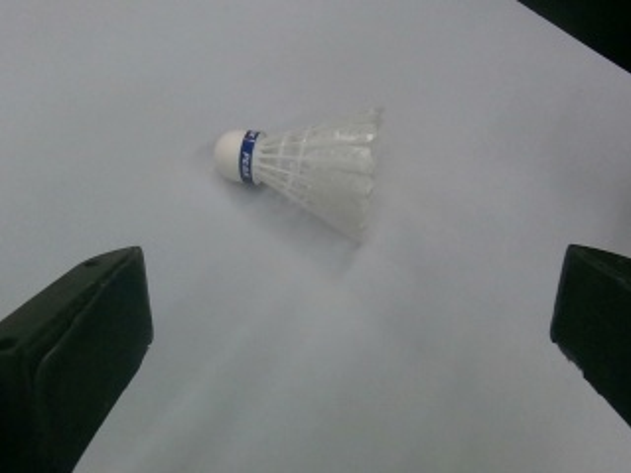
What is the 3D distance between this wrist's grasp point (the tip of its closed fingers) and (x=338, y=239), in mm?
105

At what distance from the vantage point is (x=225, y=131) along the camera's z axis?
23.3cm

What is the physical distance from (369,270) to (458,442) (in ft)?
0.278

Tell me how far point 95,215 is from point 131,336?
0.429ft

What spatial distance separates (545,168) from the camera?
0.922 ft

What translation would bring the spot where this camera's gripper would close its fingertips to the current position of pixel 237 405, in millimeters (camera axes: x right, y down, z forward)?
(-39, 60, 56)

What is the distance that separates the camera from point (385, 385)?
18.8 cm

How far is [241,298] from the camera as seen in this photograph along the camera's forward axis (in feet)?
0.627

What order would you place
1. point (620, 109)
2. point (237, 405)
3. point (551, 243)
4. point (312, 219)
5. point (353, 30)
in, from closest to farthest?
point (237, 405)
point (312, 219)
point (551, 243)
point (353, 30)
point (620, 109)

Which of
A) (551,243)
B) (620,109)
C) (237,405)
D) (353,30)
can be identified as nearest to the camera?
(237,405)

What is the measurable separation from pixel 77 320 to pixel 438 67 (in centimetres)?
30.1

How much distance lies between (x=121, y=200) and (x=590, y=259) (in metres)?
0.188

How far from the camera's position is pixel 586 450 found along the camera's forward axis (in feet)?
0.646

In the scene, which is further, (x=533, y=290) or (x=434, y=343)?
(x=533, y=290)

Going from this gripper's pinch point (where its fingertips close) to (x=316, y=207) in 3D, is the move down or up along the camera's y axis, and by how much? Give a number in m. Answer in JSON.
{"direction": "up", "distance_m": 0.021}

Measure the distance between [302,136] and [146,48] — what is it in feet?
0.417

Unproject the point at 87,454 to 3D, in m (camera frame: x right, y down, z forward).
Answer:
(-0.082, 0.079, 0.152)

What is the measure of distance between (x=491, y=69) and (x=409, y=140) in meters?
0.112

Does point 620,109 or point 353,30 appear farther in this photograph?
point 620,109

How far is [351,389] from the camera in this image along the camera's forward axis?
0.184m

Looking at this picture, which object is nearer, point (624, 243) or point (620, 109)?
point (624, 243)

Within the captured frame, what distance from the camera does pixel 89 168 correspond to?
203mm

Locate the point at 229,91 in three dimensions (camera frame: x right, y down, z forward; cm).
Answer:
(-5.0, -8.4, 24.7)

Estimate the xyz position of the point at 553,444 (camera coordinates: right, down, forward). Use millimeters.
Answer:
(108, 94, 194)

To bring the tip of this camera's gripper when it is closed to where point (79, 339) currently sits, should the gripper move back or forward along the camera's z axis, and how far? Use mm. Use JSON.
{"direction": "back", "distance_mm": 46}

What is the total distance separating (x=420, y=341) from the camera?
202 millimetres

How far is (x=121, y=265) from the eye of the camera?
79 mm
